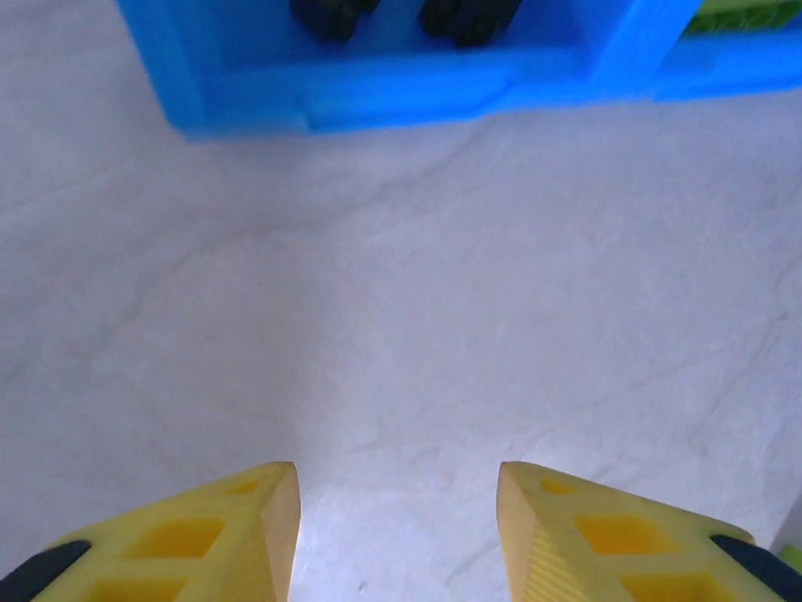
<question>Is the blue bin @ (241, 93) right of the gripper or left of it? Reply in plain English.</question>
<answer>From what I can see, left.</answer>
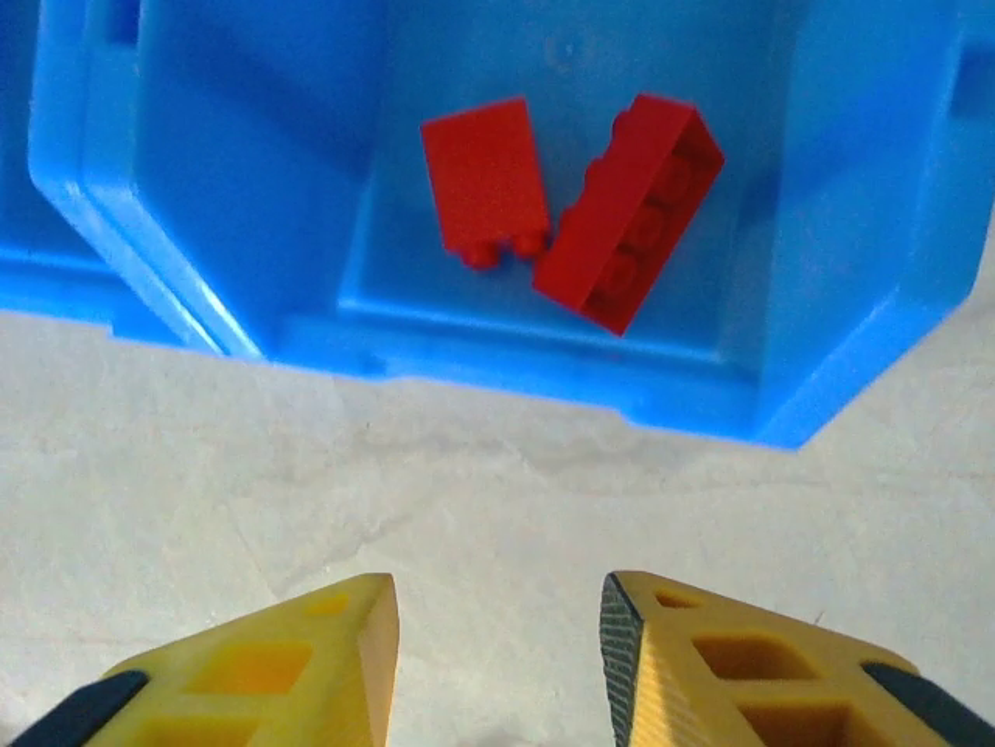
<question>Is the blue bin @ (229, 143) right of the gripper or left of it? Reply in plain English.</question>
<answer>From what I can see, left.</answer>
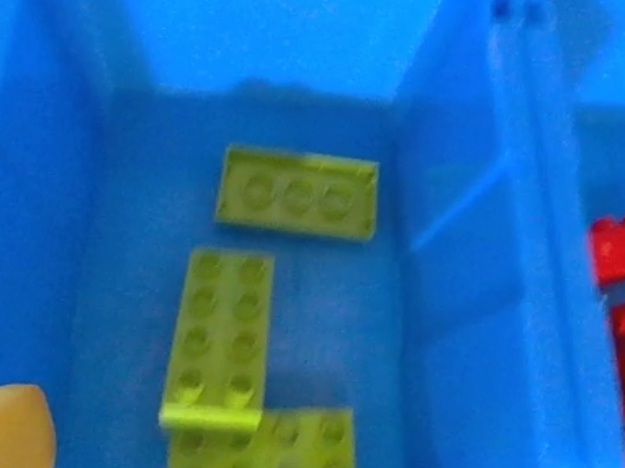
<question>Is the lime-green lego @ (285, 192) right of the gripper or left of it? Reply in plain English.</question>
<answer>From what I can see, left.</answer>
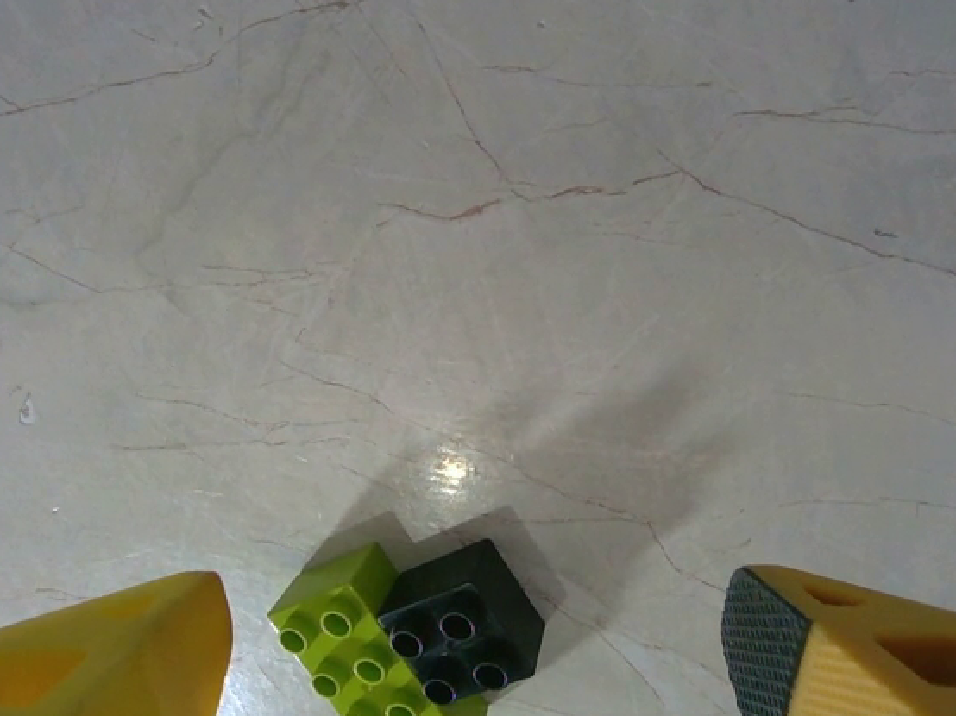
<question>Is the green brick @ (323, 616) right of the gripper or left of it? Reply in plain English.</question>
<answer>From what I can see, left.</answer>
